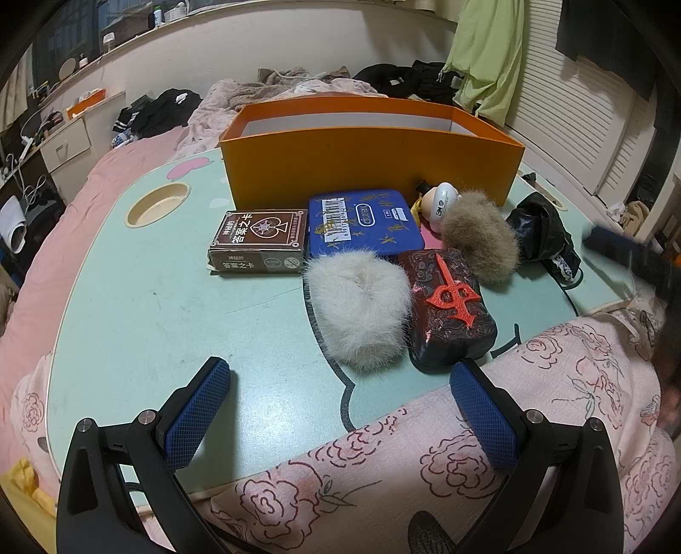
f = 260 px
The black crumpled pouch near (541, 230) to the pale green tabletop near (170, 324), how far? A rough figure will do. Roughly 25 cm.
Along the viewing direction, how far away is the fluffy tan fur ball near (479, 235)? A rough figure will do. That's 13 cm.
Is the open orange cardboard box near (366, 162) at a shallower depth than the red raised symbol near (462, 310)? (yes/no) No
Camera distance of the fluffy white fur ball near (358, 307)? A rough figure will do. Its depth is about 11 cm.
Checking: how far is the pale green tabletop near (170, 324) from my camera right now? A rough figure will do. Its depth is about 13 cm.
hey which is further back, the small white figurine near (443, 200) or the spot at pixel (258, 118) The spot at pixel (258, 118) is the more distant one.
